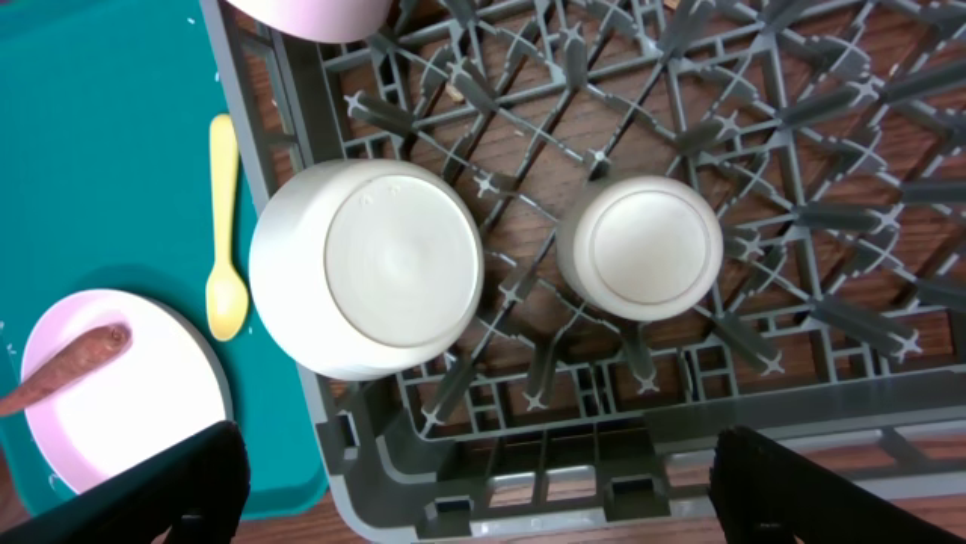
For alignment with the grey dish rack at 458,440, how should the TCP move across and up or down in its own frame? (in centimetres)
1.5 cm to the left and 16.7 cm down.
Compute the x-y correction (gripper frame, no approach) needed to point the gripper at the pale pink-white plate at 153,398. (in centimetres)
25.8 cm to the left and 18.0 cm down.
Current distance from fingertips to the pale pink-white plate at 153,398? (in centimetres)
About 39.1 cm.
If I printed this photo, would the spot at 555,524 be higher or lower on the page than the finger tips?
Lower.
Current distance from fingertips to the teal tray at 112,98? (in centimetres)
About 41.3 cm.
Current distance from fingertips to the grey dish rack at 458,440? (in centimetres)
About 24.4 cm.
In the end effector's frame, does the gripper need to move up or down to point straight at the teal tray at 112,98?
Up.
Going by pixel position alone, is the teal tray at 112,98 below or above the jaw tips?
Above.
